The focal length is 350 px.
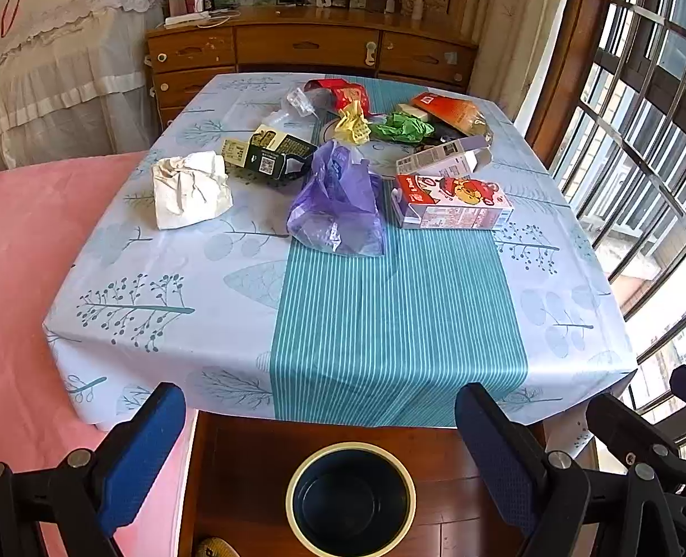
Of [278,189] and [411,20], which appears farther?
[411,20]

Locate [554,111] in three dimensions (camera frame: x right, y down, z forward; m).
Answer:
(0.668, -0.522, 0.843)

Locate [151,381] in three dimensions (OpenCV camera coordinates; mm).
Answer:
(-189, 101, 294)

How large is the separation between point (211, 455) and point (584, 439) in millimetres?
821

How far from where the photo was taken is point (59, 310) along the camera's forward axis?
25.8 cm

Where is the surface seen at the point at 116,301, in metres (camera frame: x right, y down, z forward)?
(-0.213, 0.020, 0.275)

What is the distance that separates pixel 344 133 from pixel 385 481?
2.194 feet

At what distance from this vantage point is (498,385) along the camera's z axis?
281 millimetres

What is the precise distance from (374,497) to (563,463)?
2.687ft

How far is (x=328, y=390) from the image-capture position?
282 millimetres

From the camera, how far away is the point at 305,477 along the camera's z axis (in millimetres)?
627

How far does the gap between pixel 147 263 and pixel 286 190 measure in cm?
17.8

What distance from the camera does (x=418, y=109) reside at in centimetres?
53.0

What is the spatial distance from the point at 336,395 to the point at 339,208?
17.0cm

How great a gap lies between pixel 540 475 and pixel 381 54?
1236 mm

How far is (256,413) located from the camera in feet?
1.100

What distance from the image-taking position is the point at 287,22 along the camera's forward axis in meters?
0.899

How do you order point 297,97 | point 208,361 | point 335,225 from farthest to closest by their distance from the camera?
1. point 297,97
2. point 335,225
3. point 208,361

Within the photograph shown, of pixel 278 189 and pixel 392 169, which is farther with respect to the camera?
pixel 392 169

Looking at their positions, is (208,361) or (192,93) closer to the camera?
(208,361)

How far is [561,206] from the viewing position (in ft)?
1.480

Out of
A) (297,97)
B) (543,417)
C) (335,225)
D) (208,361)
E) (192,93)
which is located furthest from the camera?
(192,93)

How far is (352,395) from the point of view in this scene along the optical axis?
0.290 metres
